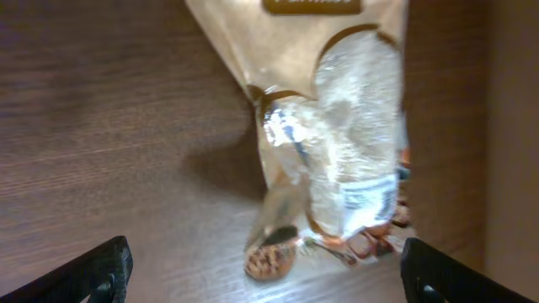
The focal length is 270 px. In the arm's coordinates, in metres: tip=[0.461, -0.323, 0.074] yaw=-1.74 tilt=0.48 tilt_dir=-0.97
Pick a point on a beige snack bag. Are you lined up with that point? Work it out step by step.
Beige snack bag: at (313, 61)
Spot straight below the gripper: (222, 195)
Gap right in the image ≈ 0.047 m
Gap up in the image ≈ 0.079 m
Image right, in the arm's axes = (cos(yaw), sin(yaw)) = (cos(-1.74), sin(-1.74)) = (-0.168, -0.986)
Image up, in the arm's axes = (-sin(yaw), cos(yaw)) = (0.986, -0.168)
Move = gap right × image right + gap up × image up = 0.047 × (-0.168, -0.986) + 0.079 × (0.986, -0.168) = (0.070, -0.060) m
New position = tip + move = (0.461, -0.323) + (0.070, -0.060) = (0.531, -0.383) m
Length of the move = √(0.070² + (-0.060)²) = 0.092 m
Lined up (within 0.02 m)? 0.092 ≥ 0.02, so no
